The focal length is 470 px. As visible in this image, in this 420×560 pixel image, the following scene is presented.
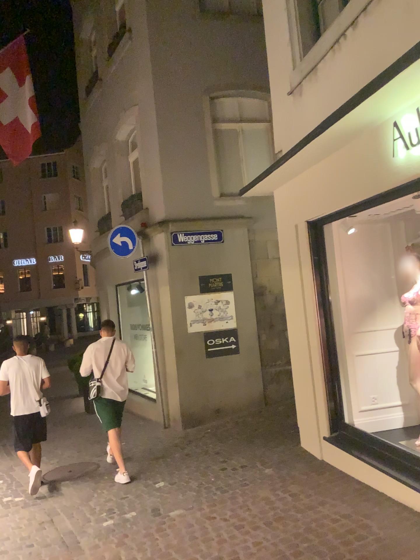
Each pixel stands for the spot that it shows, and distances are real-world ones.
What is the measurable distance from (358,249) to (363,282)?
0.34 m

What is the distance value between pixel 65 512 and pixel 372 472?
2820 millimetres

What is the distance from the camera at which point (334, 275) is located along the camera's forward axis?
489cm

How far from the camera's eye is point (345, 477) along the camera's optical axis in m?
4.29

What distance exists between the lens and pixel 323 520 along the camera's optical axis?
355 cm

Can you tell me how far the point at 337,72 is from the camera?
4.06 metres

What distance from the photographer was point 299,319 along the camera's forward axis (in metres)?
5.00

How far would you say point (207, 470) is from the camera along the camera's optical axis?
499 cm

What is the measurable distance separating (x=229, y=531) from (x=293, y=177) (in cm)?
324

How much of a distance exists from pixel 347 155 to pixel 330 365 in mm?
2213

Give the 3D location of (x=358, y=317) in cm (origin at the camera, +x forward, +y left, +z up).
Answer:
(486, -156, -45)

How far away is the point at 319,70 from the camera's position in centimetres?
439

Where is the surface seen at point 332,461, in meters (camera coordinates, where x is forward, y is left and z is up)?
(4.57, -1.21, -1.84)

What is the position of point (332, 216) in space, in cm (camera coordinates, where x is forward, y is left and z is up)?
(423, -112, 52)

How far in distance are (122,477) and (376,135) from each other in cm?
416

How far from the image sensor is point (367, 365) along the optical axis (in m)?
4.83

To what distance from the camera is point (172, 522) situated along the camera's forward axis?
3893 millimetres
